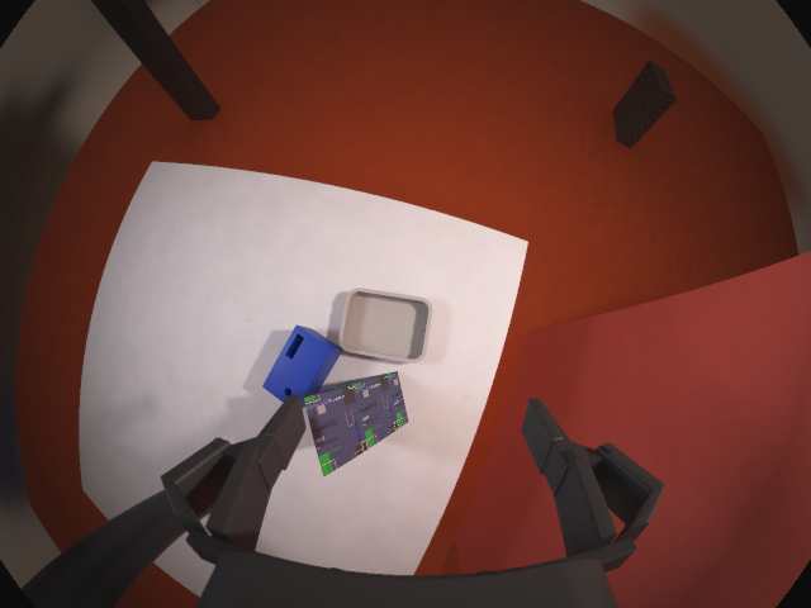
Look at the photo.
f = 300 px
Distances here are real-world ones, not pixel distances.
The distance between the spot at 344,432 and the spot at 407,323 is 0.20m.
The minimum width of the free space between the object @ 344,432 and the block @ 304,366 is 0.03m.
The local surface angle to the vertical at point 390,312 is 90°.
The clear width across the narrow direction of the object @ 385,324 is 0.08m.
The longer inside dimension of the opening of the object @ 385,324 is 0.11m.
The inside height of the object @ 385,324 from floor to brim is 0.03m.
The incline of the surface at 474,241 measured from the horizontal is 0°.
